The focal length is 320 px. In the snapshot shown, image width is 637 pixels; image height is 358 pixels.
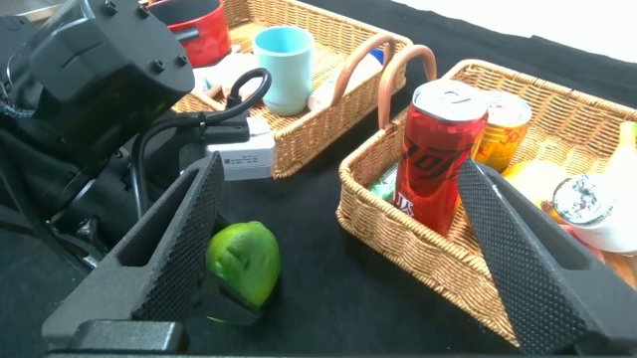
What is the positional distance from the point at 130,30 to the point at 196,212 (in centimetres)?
11.1

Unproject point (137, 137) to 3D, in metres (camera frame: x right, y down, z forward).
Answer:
(-0.098, -0.025, 0.177)

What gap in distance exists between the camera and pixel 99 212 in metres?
0.18

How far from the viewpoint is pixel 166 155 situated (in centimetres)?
19.7

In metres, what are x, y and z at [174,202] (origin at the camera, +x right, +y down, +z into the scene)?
(-0.044, 0.006, 0.101)

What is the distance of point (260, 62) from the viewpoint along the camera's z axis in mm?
394

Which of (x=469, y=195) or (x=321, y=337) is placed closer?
(x=469, y=195)

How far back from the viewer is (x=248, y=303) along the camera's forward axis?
24.5cm

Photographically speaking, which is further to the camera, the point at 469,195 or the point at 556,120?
the point at 556,120

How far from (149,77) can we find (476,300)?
278 mm

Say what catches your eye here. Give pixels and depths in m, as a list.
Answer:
- lime (244, 261): 0.254 m

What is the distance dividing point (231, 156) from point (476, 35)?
656 millimetres

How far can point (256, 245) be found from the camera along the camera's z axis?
264 mm

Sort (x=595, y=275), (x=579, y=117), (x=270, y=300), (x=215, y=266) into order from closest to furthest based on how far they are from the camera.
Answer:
1. (x=595, y=275)
2. (x=215, y=266)
3. (x=270, y=300)
4. (x=579, y=117)

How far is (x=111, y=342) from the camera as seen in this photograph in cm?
6.1

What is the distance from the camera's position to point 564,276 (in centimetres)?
7.5

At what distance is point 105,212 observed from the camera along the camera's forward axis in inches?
7.23

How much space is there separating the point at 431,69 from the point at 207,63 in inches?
13.59
